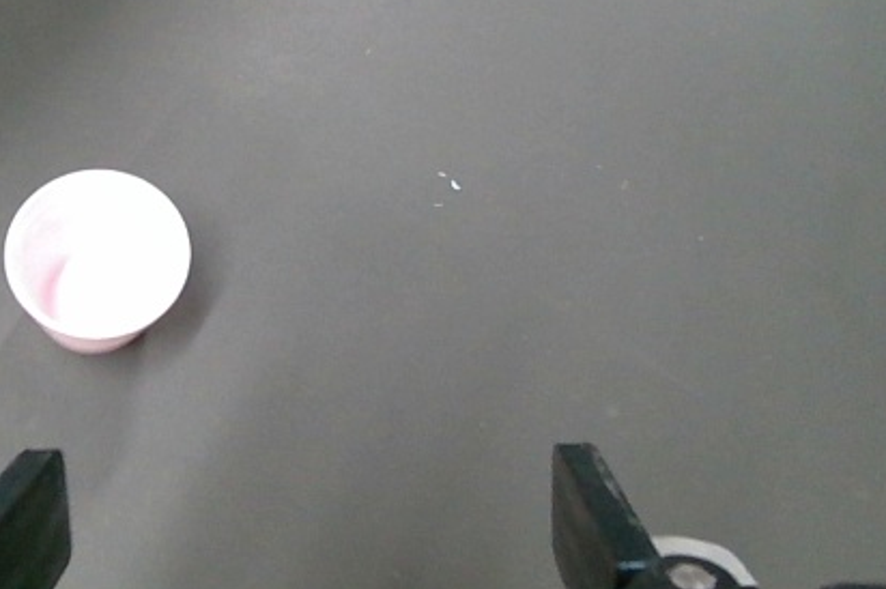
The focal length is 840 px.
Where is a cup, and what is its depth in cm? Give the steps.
Position in the image: (123, 237)
Edges: (34, 317), (161, 191)
Size in pixels = √((161 - 34)² + (317 - 191)²) = 179 px
Actual size ≈ 8.0 cm
Distance from the camera = focal length · actual size / size in pixels = 840 · 8.0 / 179 = 37.5 cm
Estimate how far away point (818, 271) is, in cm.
59.0
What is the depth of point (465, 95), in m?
0.554
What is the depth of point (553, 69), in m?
0.587
